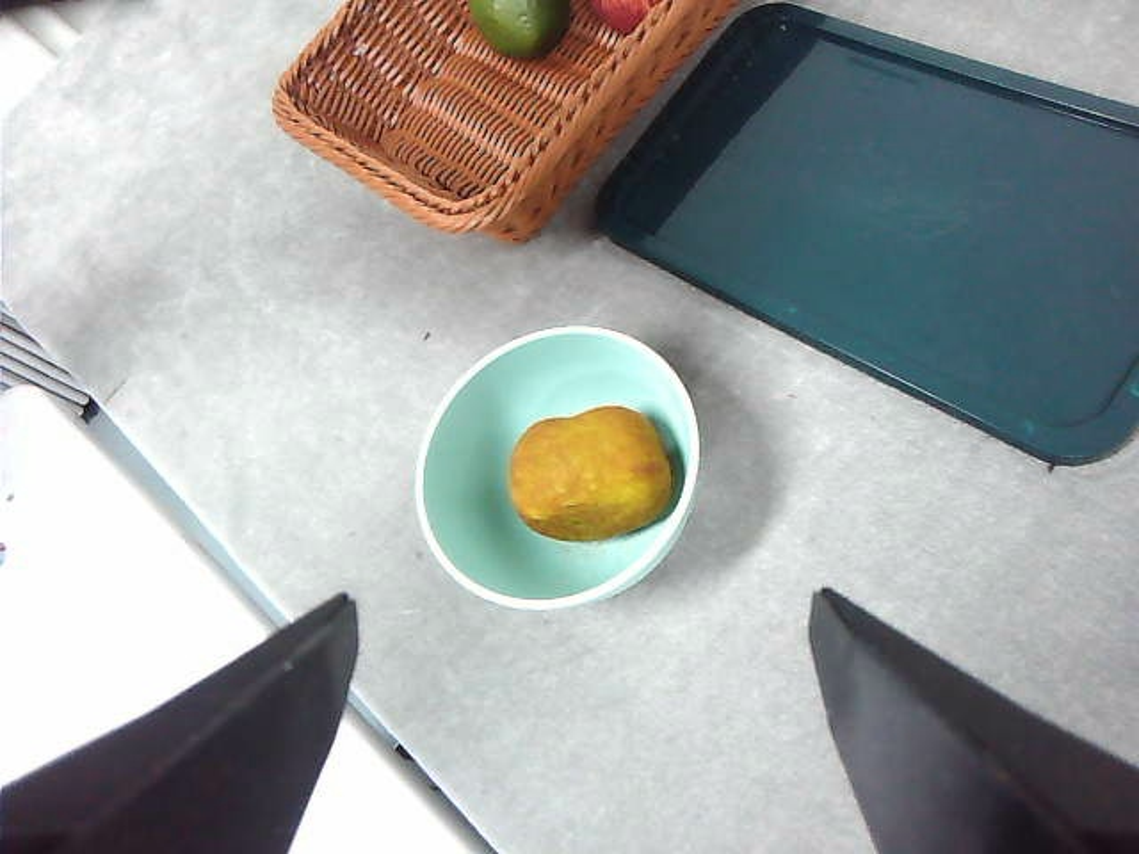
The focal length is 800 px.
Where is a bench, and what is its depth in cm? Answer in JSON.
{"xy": [269, 321], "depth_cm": 47.4}
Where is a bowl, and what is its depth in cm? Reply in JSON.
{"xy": [467, 536], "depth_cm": 32.8}
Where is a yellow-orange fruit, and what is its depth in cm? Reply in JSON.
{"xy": [588, 474], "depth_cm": 32.1}
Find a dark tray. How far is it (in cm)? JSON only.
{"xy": [890, 233], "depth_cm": 36.8}
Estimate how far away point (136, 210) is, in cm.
55.3
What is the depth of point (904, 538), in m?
0.32
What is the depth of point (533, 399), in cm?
36.4
